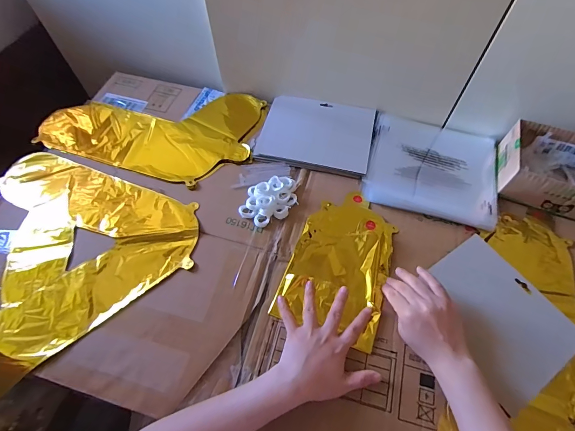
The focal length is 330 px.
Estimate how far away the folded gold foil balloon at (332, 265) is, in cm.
50.6
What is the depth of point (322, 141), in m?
0.61
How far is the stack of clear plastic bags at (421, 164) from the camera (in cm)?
59.4
